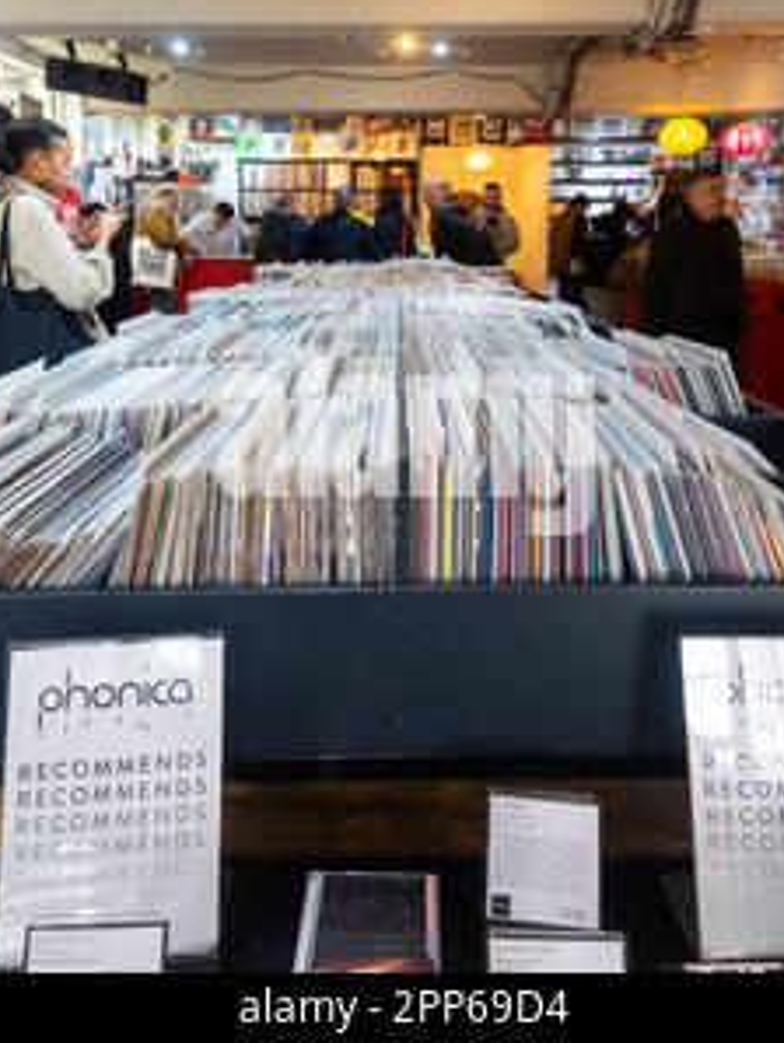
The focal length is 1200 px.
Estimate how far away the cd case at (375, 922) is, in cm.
99.4
